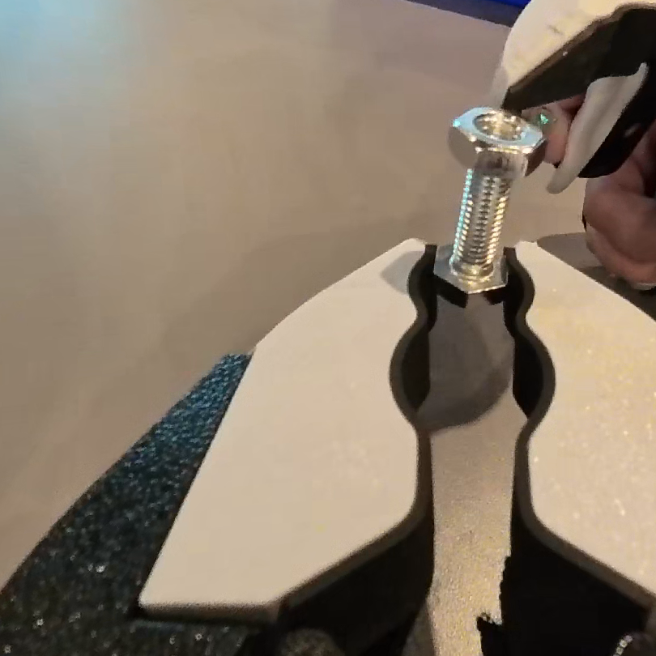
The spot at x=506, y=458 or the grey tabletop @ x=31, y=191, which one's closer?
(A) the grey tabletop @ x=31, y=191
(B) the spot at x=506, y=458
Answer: B
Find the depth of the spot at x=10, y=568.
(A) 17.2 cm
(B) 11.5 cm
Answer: A
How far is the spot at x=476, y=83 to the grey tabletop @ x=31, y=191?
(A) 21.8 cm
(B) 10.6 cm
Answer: A
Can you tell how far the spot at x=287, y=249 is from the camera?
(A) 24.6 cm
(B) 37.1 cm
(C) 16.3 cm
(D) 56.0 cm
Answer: A
